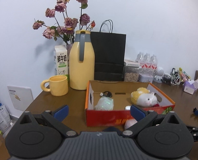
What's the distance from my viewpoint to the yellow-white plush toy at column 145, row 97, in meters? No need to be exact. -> 0.33 meters
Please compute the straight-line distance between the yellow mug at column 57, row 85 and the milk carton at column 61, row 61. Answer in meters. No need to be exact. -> 0.19 meters
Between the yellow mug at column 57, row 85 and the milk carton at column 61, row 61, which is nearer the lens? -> the yellow mug
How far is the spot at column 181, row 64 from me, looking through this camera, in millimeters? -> 722 millimeters
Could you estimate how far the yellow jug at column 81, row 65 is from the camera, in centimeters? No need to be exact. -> 46 centimeters
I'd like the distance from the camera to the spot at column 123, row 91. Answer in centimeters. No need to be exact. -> 48 centimeters
